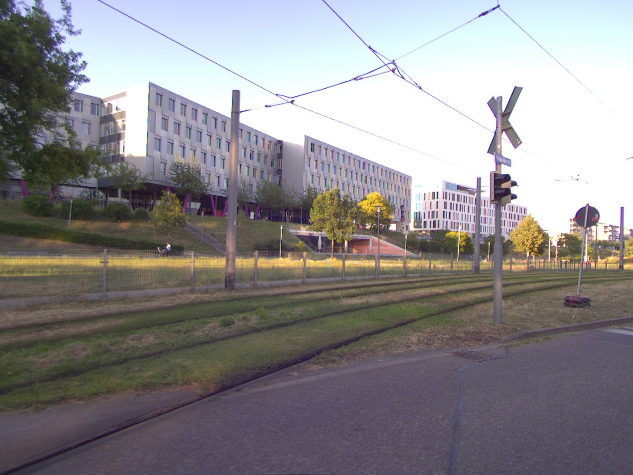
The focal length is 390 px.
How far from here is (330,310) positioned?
337 inches

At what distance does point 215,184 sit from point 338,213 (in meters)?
35.7

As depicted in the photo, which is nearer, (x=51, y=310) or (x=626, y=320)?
(x=51, y=310)

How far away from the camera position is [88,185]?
232 feet

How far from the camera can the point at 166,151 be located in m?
67.4

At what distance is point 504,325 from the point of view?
306 inches

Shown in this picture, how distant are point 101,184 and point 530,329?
7908cm

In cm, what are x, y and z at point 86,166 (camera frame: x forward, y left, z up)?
(1371, 837, 246)

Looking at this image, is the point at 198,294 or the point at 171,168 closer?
the point at 198,294

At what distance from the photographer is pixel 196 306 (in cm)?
839

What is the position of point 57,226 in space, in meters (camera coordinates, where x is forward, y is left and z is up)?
(41.60, 28.66, 1.18)

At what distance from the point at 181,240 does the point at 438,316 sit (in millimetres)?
48630

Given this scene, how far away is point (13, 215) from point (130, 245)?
13658 mm

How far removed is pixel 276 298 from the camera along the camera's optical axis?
34.1 feet

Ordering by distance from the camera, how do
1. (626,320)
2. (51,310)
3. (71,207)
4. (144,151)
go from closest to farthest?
(51,310) < (626,320) < (71,207) < (144,151)

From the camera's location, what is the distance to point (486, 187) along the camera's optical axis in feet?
26.4

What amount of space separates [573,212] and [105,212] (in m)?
52.8

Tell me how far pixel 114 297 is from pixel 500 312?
9248mm

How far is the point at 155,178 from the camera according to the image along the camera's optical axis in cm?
6531

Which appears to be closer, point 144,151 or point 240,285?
point 240,285

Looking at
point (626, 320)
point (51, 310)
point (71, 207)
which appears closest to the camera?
point (51, 310)

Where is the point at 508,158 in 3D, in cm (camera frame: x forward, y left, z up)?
(850, -406, 162)

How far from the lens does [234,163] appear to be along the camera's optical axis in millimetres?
12664
